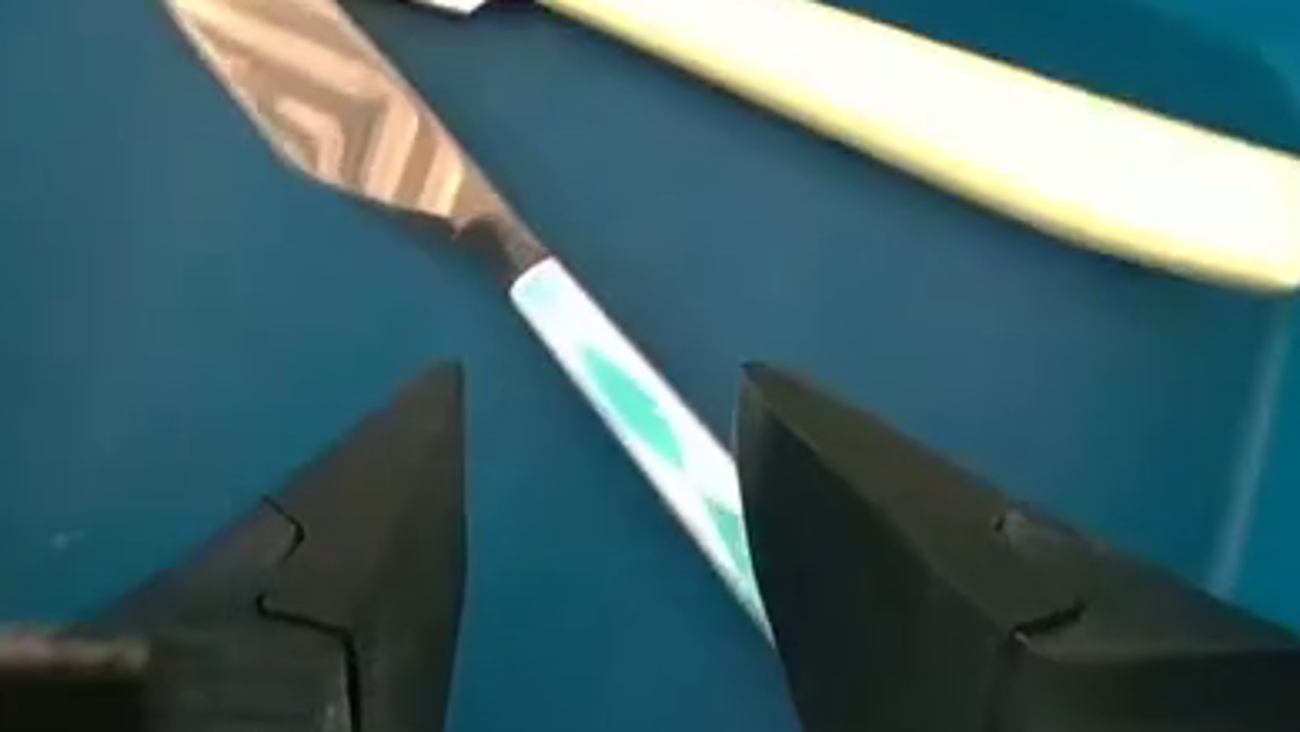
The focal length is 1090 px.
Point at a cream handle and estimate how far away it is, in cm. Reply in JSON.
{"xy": [1124, 178], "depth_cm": 14.6}
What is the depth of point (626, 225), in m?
0.14
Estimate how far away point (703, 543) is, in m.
0.14
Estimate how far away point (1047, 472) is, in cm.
14.5
